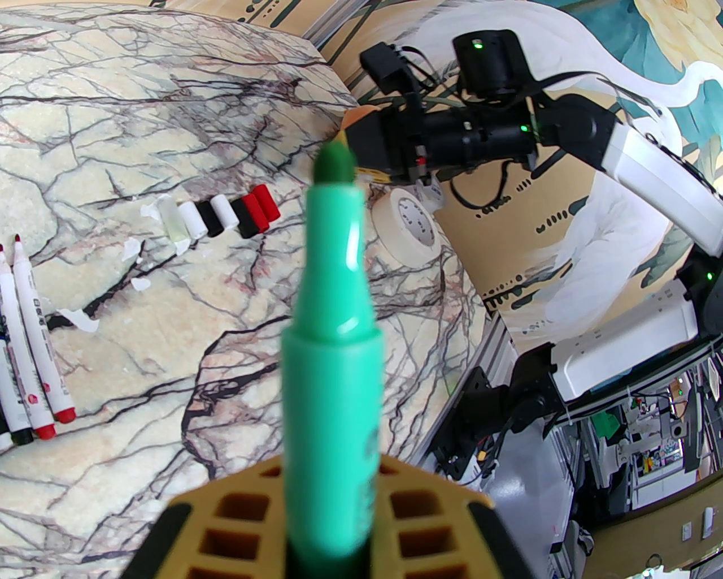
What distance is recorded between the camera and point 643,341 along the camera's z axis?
0.956ft

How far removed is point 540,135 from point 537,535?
2.220 feet

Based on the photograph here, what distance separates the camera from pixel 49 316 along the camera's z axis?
0.20m

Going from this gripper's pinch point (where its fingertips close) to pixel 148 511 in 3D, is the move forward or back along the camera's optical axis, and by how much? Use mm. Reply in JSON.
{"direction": "forward", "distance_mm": 91}

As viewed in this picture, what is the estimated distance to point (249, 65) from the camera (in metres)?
0.49

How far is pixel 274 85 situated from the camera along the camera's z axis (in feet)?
1.69

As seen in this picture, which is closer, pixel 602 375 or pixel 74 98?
pixel 74 98

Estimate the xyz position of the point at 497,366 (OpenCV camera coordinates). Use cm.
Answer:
(29.9, 15.6, 60.8)

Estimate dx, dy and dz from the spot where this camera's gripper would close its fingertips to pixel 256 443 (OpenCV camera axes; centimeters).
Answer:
(-5.0, 7.9, 17.1)

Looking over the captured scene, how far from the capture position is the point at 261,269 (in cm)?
34.4

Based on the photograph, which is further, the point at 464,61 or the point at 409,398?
the point at 409,398

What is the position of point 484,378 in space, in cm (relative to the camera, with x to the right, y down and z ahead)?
(24.2, 15.6, 53.6)

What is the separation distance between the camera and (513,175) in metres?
0.63

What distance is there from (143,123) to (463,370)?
51.8 cm

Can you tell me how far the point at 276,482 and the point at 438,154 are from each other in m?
0.30

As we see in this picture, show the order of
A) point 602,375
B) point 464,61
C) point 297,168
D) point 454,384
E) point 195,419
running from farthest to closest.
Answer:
point 454,384 > point 297,168 > point 602,375 > point 464,61 > point 195,419

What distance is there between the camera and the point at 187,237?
298mm

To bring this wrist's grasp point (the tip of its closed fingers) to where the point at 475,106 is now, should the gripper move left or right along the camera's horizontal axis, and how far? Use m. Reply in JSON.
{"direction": "right", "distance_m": 0.139}

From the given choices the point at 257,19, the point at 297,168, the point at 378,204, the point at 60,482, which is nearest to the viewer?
the point at 60,482

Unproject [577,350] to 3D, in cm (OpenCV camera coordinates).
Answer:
(28.0, 8.2, 34.8)

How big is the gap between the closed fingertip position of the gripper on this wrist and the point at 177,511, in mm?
42

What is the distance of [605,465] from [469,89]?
1.32 meters

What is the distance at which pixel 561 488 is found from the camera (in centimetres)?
63.8

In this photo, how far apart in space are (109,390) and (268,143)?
0.34 meters

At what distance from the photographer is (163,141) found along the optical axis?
324 millimetres

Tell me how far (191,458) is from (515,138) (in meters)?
0.37

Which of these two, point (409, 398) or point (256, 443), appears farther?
point (409, 398)
